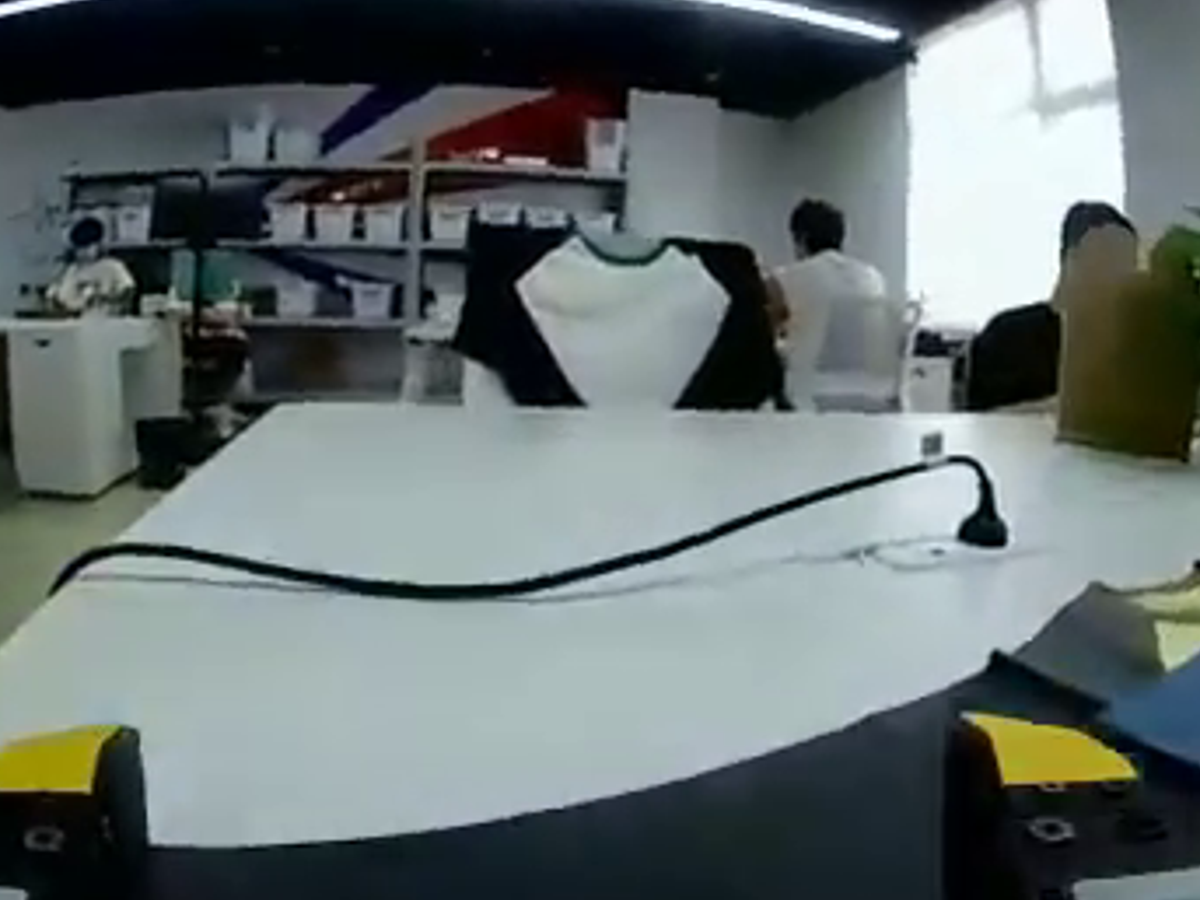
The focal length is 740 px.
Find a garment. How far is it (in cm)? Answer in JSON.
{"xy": [579, 327], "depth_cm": 103.7}
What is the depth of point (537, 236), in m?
1.06
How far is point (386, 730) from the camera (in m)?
0.22
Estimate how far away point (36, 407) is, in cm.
257.6
